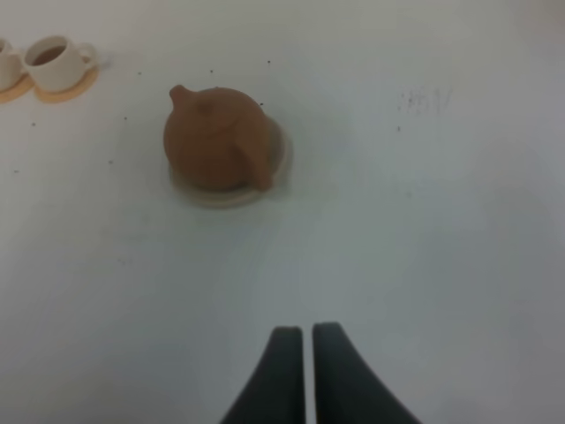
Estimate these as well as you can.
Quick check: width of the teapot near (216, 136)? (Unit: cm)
approximately 8.9 cm
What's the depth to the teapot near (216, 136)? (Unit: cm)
approximately 43.0 cm
